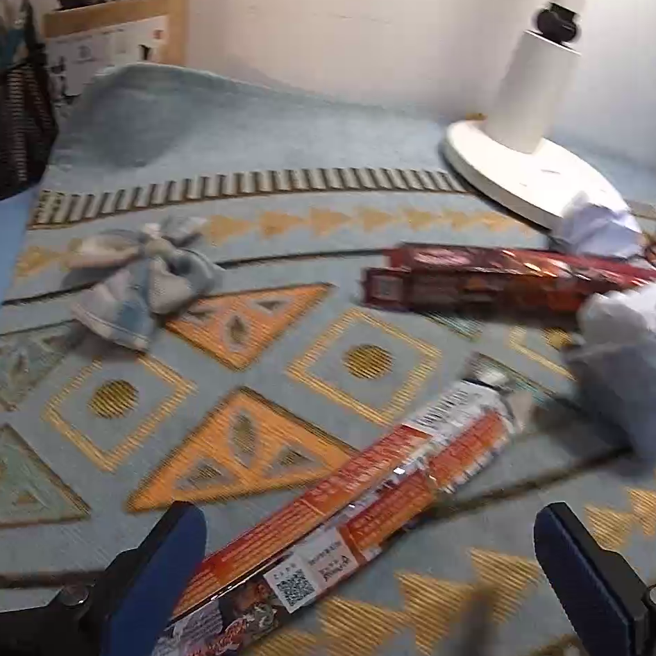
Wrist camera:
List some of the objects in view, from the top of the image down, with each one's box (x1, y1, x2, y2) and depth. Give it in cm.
crumpled white paper: [551, 194, 645, 258], 21.1 cm
blue white bow: [68, 218, 221, 351], 15.4 cm

